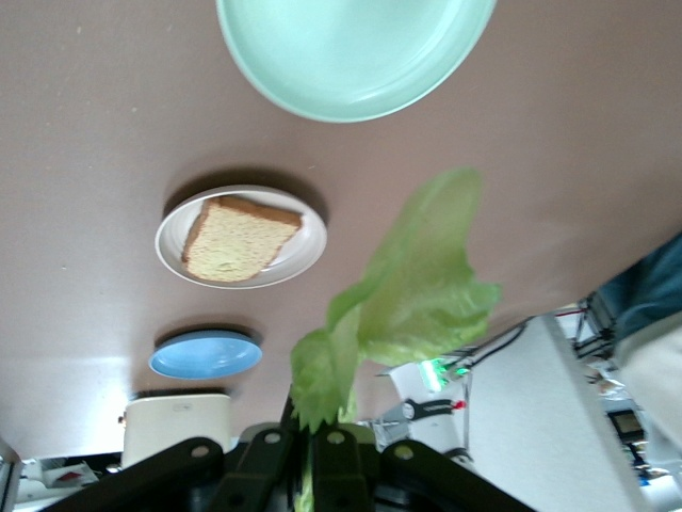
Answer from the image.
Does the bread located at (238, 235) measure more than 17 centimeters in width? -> No.
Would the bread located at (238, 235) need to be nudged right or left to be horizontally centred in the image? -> Right.
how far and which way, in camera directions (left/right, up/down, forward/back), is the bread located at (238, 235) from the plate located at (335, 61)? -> Left: 11.6 centimeters, down: 13.7 centimeters and forward: 13.9 centimeters.
